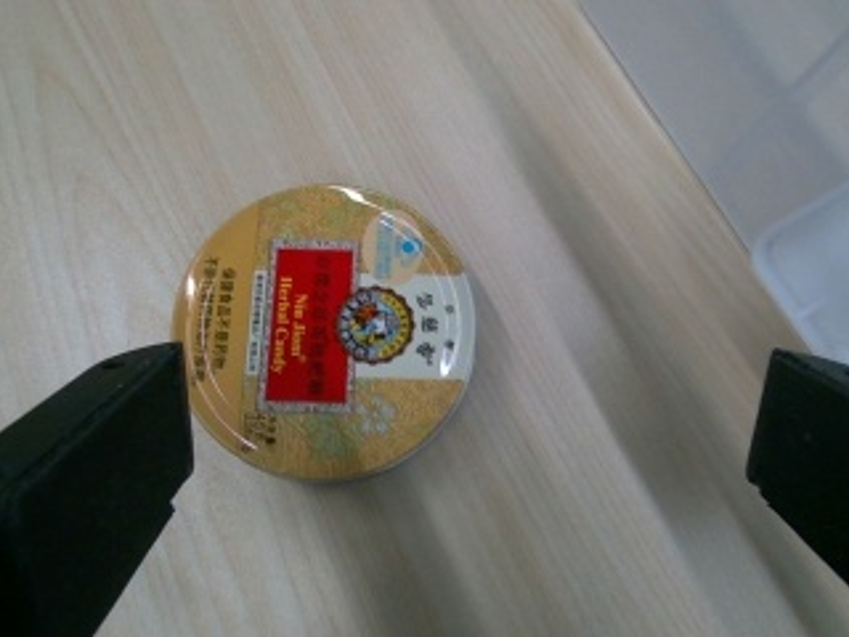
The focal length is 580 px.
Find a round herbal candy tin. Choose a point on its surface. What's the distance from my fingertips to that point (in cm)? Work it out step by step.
Where the fingertips would meet: at (455, 351), depth ≈ 11.2 cm
Round herbal candy tin: at (322, 314), depth ≈ 13.3 cm
Forward = object depth − fingertip depth = 13.3 − 11.2 = 2.1 cm
Right of the fingertips ≈ -2.9 cm
Down from the fingertips ≈ -0.7 cm
Straight-line distance = √(forward² + right² + down²) = √(2.1² + (-2.9)² + (-0.7)²) = 3.6 cm
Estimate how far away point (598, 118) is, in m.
0.176
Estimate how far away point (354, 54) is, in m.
0.180
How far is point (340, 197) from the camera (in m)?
0.140
